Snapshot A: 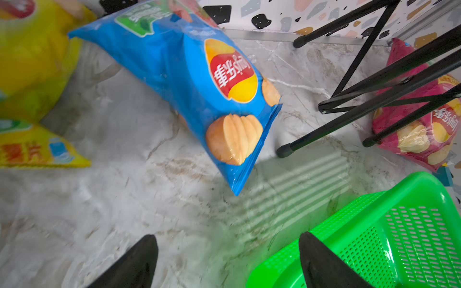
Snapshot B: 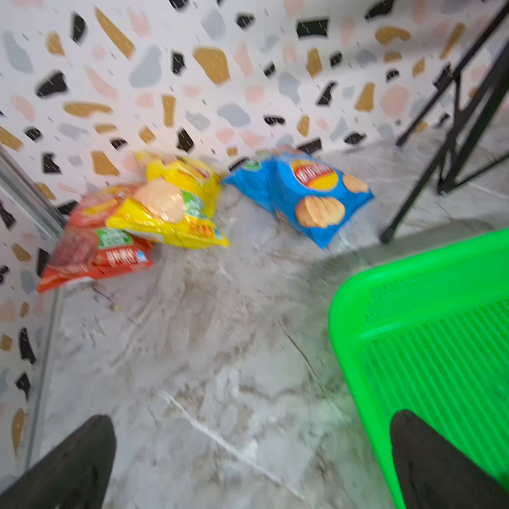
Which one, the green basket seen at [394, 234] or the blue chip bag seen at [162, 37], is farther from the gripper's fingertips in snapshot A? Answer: the green basket
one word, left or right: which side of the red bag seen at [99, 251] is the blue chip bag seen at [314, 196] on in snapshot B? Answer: right
